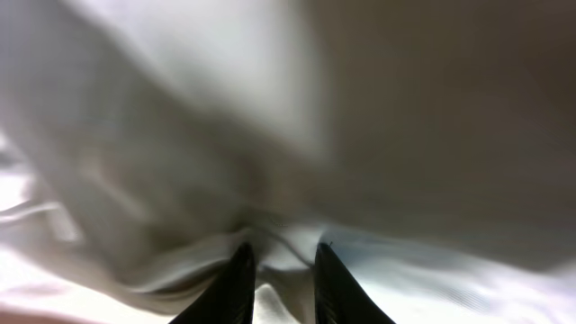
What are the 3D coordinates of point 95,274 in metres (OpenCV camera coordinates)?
(-0.084, 0.051, 0.128)

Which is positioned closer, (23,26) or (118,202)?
(23,26)

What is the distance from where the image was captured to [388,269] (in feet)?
0.35

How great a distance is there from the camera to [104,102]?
0.10 metres

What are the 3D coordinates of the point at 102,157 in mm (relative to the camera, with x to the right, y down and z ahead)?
(-67, -1, 106)

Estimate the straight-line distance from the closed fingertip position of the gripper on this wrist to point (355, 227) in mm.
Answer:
28

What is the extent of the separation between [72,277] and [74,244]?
2.0cm

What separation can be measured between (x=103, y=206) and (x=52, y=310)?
0.228 feet

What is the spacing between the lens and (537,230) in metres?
0.09

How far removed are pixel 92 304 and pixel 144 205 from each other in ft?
0.22

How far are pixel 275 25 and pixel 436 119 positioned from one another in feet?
0.18

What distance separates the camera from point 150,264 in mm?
120

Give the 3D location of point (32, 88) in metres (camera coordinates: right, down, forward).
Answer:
(-0.086, -0.024, 0.098)

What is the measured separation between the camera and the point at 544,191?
89 mm

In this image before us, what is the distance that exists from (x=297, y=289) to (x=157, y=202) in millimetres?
64

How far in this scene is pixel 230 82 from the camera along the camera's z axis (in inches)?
3.62

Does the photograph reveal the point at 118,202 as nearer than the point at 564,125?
No

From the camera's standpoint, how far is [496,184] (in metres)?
0.09

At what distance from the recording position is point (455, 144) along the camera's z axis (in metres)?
0.09

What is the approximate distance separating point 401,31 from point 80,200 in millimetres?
130

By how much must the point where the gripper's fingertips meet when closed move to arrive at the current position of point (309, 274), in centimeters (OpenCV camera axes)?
(0.9, 0.9, 1.7)

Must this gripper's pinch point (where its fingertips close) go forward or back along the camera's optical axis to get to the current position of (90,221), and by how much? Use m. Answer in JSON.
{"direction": "forward", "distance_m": 0.023}

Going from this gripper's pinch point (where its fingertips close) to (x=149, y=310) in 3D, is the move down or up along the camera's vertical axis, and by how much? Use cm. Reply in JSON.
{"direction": "down", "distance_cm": 3.3}

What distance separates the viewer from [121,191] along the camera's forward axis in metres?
0.11
